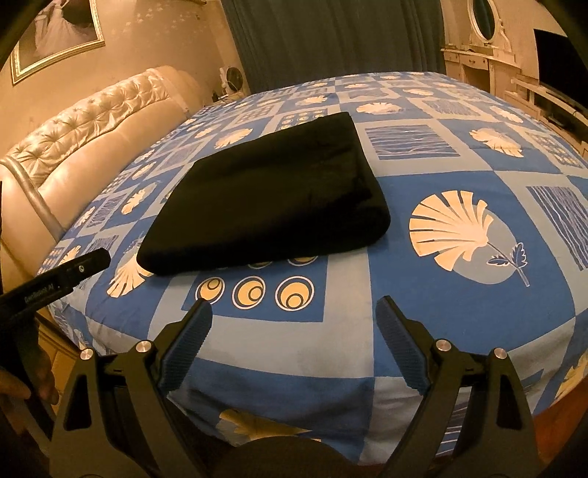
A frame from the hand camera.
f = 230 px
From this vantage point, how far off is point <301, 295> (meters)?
The depth is 0.192 m.
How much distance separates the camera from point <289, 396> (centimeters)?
13.5 cm.
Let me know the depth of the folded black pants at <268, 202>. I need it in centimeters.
Approximately 22.0 cm.
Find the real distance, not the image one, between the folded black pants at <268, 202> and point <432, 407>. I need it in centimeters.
Estimated: 20.7 cm.
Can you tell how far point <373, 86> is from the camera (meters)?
It's 0.804 m away.
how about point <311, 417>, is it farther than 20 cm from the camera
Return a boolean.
False
